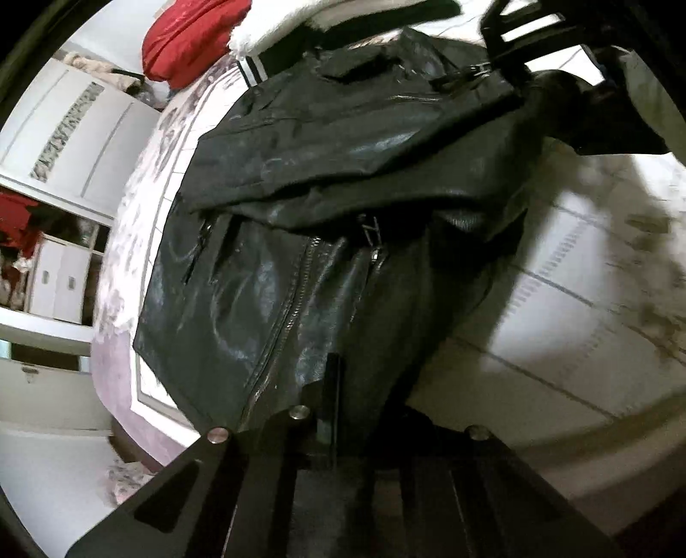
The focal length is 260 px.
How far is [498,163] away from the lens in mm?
106

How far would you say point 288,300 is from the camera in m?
0.201

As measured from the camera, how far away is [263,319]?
0.694 feet

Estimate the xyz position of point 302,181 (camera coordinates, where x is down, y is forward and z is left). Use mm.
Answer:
(-81, 179, 28)

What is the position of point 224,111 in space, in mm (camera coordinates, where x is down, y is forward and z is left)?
(-386, 423, 250)

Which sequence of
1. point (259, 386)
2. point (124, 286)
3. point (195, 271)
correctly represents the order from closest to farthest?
point (259, 386)
point (195, 271)
point (124, 286)

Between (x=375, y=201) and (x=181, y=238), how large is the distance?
28.4cm

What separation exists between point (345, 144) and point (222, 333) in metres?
0.197

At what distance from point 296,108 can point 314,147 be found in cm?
11.0

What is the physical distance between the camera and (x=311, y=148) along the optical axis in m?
0.189

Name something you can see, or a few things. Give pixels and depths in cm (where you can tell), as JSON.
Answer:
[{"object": "bed", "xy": [570, 326]}, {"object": "jacket", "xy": [325, 240], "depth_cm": 18.9}, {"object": "wardrobe", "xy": [64, 142]}]

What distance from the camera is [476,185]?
11.2cm

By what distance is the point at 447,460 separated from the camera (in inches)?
2.50

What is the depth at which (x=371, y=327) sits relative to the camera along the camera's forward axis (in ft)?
0.454

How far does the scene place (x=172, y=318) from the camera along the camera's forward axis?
0.919ft

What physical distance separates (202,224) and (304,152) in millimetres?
174

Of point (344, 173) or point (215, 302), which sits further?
point (215, 302)
